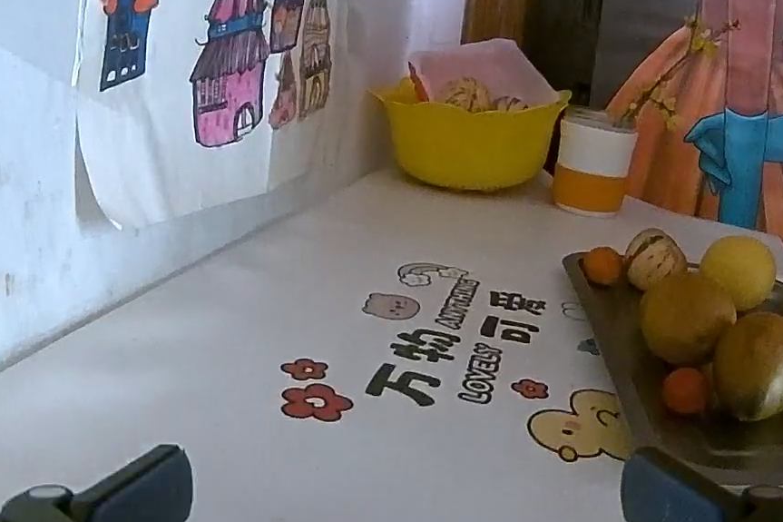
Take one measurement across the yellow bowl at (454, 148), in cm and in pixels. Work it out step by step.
Real span ~ 16.6 cm
Opposite edges: (390, 129), (549, 145)
Apparent span = sqrt((549 - 390)**2 + (145 - 129)**2) = 160 px
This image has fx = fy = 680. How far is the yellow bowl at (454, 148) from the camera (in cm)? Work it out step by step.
Depth = focal length * real span / apparent span = 680 * 16.6 / 160 = 70.6 cm
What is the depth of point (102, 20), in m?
0.287
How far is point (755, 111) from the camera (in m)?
0.916
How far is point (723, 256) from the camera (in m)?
0.444
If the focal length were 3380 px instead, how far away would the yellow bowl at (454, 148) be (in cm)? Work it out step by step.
Depth = focal length * real span / apparent span = 3380 * 16.6 / 160 = 350.7 cm
